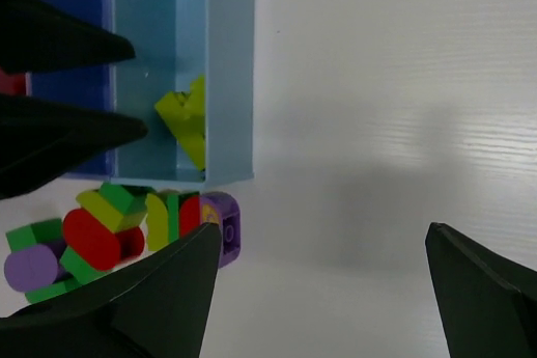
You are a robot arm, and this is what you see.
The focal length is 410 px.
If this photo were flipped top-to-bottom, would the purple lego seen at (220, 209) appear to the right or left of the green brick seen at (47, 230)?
Right

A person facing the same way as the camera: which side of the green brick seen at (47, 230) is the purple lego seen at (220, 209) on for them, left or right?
Right

